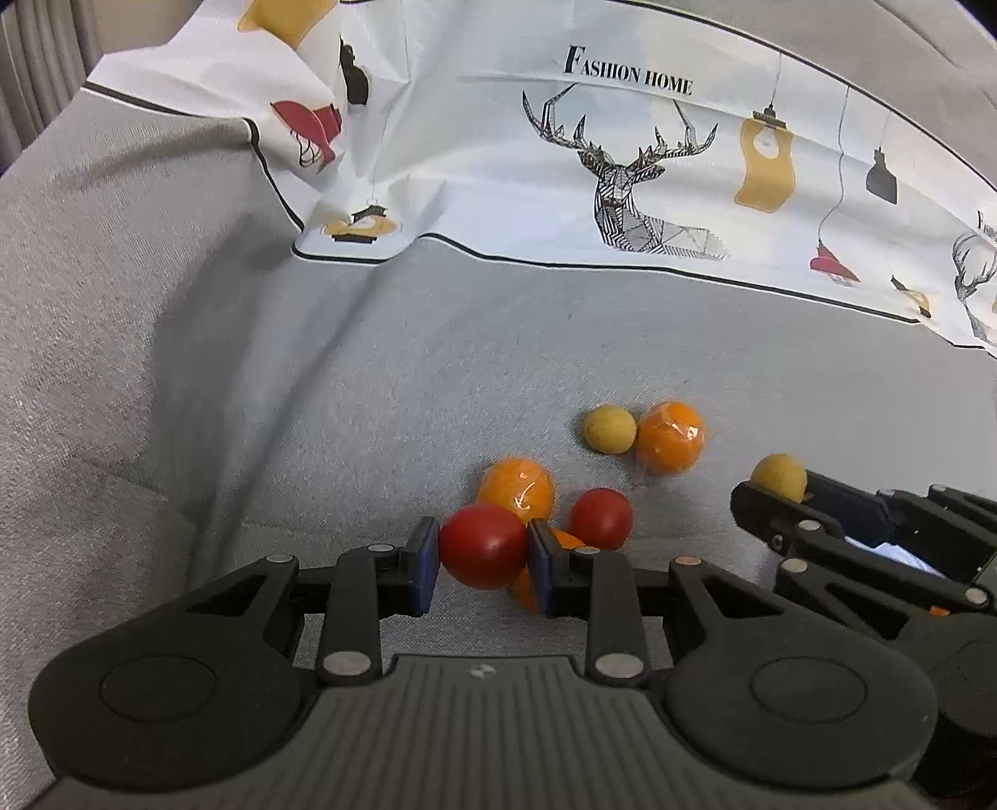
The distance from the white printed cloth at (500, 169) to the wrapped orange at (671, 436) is 11 inches.
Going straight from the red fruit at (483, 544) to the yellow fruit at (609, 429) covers 5 inches.
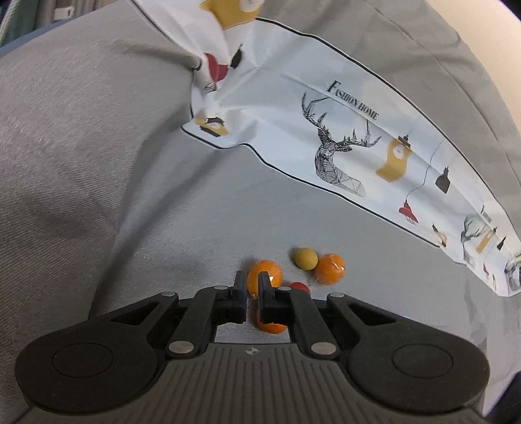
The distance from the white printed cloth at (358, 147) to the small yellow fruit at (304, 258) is 12 inches.
